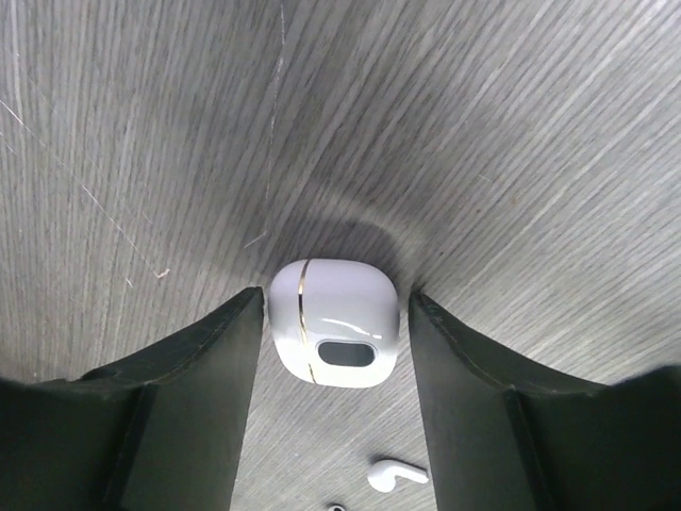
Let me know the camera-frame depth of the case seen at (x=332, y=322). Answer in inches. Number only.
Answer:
5.1
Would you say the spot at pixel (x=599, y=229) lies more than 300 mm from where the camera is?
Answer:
Nope.
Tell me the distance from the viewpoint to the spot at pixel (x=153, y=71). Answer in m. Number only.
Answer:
0.115
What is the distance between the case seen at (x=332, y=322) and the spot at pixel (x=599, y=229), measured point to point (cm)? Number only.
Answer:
8.3
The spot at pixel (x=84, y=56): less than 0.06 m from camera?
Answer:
Nope.
